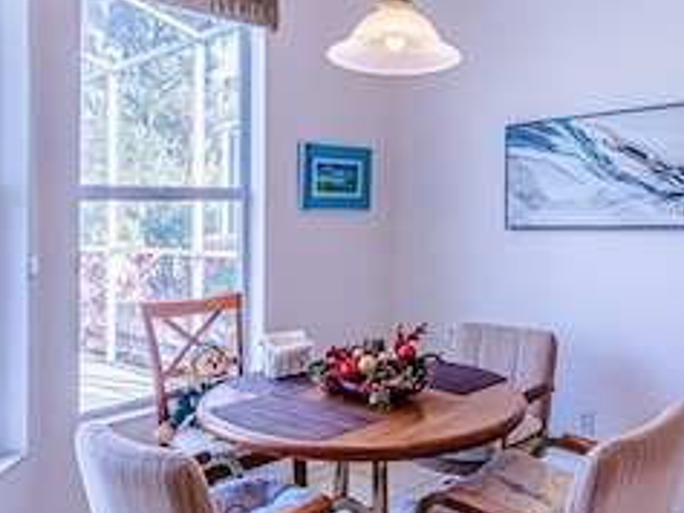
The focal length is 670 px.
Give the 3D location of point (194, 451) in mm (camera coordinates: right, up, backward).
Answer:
(-481, -653, -2359)

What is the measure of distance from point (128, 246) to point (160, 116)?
60cm

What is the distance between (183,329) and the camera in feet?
9.40

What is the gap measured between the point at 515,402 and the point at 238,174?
1.90 metres

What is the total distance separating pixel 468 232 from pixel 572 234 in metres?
0.61

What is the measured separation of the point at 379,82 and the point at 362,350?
2.05 meters

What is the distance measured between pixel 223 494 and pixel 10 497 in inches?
34.3

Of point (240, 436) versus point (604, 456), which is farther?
point (240, 436)

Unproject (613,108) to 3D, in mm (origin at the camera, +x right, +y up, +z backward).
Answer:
(1262, 690, -2934)

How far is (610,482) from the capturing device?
1392 mm

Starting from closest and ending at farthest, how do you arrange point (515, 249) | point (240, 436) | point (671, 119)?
point (240, 436)
point (671, 119)
point (515, 249)

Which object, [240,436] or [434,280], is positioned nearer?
[240,436]

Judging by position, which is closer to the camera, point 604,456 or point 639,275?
point 604,456

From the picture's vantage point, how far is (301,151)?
346cm

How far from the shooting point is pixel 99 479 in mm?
1448

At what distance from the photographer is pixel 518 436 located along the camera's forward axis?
248cm

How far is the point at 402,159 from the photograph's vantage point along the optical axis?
12.7ft

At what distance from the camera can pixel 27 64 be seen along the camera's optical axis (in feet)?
8.05

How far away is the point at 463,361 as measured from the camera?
2.92 m

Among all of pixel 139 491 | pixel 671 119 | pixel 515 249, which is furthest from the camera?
pixel 515 249

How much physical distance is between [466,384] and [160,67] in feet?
6.47

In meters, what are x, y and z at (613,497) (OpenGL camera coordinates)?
(0.59, -0.51, -1.41)

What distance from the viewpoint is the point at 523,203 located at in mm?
3276
